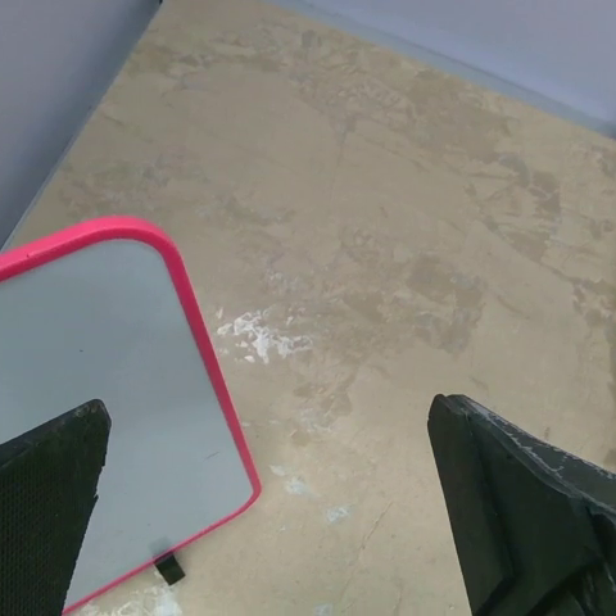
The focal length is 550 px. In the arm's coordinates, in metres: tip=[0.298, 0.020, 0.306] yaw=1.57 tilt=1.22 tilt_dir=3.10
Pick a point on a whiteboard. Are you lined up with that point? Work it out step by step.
Whiteboard: at (13, 361)
Where the gripper would land if lowered vertically: (250, 477)
Error right in the image ~ -0.088 m
Error up in the image ~ 0.021 m
Image right, in the arm's axes = (cos(yaw), sin(yaw)) = (cos(1.57), sin(1.57)) = (0.001, 1.000)
Image up, in the arm's axes = (-sin(yaw), cos(yaw)) = (-1.000, 0.001)
Move = error right * image right + error up * image up = -0.088 * (0.001, 1.000) + 0.021 * (-1.000, 0.001) = (-0.021, -0.088) m
Goal = tip + move = (0.298, 0.020) + (-0.021, -0.088) = (0.277, -0.068) m
Distance to move = sqrt((-0.021)**2 + (-0.088)**2) = 0.090 m
Lined up (within 0.02 m)? 0.090 >= 0.02, so no
